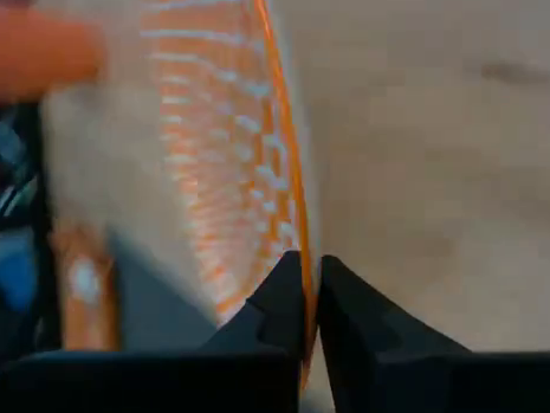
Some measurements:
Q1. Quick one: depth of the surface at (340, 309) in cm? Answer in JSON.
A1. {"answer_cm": 7.4}

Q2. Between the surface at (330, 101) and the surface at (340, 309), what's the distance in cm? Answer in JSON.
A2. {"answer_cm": 13.2}

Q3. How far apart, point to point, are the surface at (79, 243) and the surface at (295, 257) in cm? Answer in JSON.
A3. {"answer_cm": 44.5}

